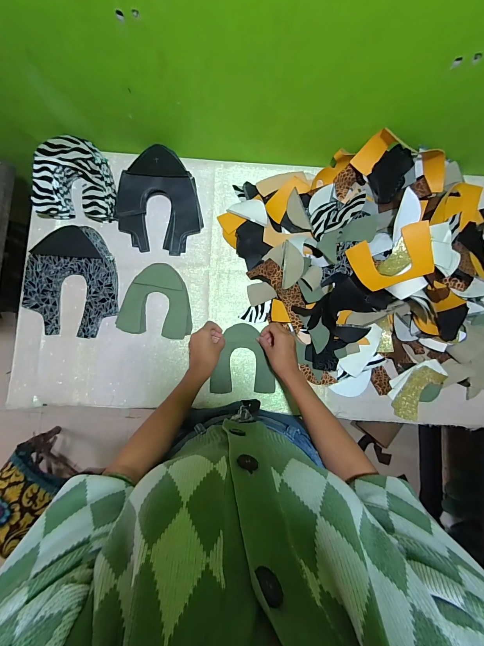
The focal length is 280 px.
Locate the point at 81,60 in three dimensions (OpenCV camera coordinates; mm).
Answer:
(-270, -440, 474)

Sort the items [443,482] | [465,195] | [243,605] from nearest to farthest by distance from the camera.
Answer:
[243,605], [465,195], [443,482]

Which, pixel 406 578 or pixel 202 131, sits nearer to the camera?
pixel 406 578

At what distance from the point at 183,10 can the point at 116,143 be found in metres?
0.34

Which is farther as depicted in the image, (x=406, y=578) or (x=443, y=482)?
(x=443, y=482)

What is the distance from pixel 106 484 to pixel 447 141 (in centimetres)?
85.7

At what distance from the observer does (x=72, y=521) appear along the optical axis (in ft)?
0.85

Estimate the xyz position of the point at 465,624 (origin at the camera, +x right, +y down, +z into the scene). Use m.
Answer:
(0.143, 0.192, 0.180)

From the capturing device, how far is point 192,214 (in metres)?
0.66

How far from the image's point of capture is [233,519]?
0.23m

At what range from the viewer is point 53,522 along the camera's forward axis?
0.26 meters

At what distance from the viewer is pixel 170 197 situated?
0.66m

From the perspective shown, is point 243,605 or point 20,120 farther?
point 20,120

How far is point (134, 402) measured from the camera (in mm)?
637

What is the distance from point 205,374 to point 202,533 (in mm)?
328

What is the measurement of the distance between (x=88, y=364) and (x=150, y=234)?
0.33 m

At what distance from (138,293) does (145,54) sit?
1.383 feet

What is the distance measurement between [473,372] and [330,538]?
24.97 inches

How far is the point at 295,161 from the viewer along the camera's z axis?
683mm

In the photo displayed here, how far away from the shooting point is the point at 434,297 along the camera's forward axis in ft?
1.96

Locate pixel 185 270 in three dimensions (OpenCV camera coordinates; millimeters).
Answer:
(-133, -123, 667)

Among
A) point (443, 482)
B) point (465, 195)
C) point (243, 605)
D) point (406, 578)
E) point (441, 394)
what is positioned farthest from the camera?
point (443, 482)

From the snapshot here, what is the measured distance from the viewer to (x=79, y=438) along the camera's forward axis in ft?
4.34
